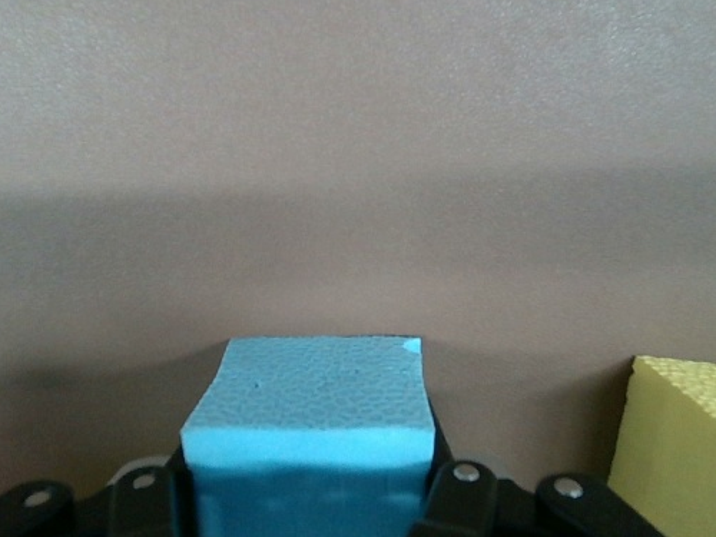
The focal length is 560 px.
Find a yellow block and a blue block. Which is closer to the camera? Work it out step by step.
Yellow block: pixel (712, 463), depth ≈ 14.2 cm
Blue block: pixel (307, 438), depth ≈ 11.7 cm
Compare the depths: 11.7 < 14.2
Closer to the camera: blue block
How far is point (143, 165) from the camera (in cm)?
16.3
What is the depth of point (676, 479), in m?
0.154
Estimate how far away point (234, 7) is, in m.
0.156
